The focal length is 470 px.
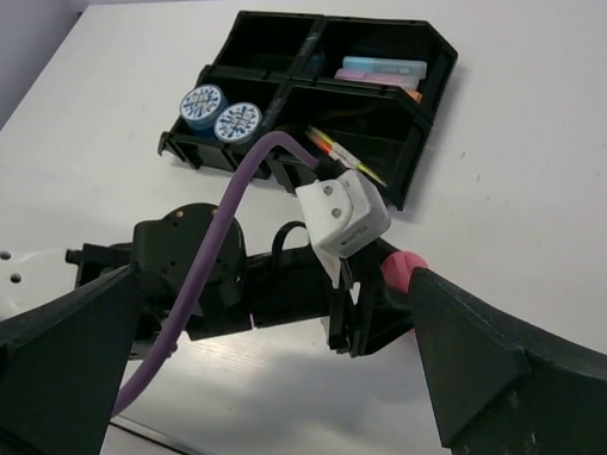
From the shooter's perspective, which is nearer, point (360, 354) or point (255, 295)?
point (255, 295)

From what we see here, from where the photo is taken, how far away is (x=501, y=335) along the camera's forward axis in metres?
0.09

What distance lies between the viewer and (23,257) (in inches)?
12.03

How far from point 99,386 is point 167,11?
0.91 m

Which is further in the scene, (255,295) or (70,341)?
(255,295)

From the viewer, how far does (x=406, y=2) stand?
0.71 metres

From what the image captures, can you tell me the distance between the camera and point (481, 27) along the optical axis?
65.0cm

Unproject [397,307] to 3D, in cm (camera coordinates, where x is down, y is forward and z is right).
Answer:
(6.0, 35.3, 7.0)

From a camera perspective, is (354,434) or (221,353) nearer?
(354,434)

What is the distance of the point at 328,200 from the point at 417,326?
15.6 cm

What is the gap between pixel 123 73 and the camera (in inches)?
32.26

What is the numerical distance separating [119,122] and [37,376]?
74.5 cm

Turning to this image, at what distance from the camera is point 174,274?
0.26m

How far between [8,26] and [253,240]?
27.87 inches

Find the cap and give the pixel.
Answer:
[403,270]

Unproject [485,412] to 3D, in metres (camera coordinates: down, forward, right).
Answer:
(0.036, 0.092, 0.035)

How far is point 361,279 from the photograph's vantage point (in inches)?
12.53

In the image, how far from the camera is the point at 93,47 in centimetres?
88.3
